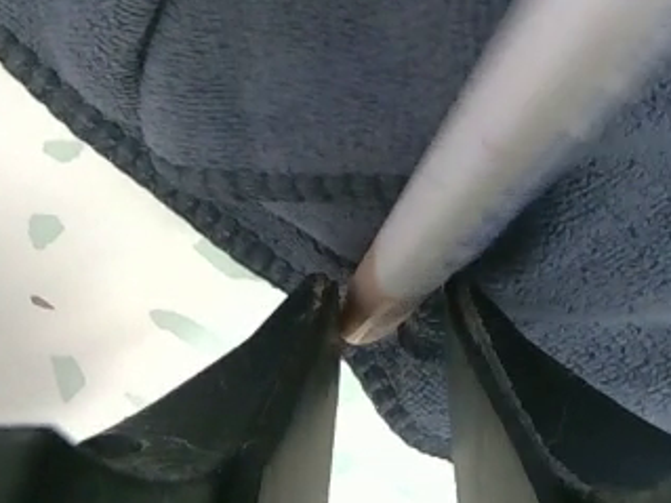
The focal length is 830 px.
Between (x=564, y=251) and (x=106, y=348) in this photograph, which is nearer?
(x=564, y=251)

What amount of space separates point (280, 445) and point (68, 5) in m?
0.08

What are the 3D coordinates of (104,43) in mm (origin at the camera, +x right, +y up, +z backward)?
(-35, 32, -127)

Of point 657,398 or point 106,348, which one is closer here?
point 657,398

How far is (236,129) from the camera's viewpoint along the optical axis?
129 millimetres

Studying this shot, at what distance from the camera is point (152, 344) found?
188 mm

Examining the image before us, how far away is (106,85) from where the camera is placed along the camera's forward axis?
13.3 centimetres

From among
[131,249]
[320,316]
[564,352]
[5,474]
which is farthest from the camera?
[131,249]

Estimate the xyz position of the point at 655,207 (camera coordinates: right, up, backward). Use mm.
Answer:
(47, 6, -119)

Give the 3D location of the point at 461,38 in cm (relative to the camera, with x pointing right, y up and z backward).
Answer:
(1.7, 2.9, -11.1)

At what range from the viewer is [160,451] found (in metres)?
0.07

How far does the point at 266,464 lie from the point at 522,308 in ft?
0.25

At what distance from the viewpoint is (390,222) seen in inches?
5.03

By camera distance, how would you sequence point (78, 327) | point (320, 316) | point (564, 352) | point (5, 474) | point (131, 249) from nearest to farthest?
point (5, 474) → point (320, 316) → point (564, 352) → point (131, 249) → point (78, 327)

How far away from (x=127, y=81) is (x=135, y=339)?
7.4cm

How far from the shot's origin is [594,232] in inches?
4.83

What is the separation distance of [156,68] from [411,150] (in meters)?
0.04

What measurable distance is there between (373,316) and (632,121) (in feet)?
0.19

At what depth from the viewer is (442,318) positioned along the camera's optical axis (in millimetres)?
142

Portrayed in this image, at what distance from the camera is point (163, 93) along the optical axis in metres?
0.13

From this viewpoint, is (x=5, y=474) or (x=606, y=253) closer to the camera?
(x=5, y=474)

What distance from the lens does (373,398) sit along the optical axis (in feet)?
0.56

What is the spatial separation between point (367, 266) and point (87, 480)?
0.10m
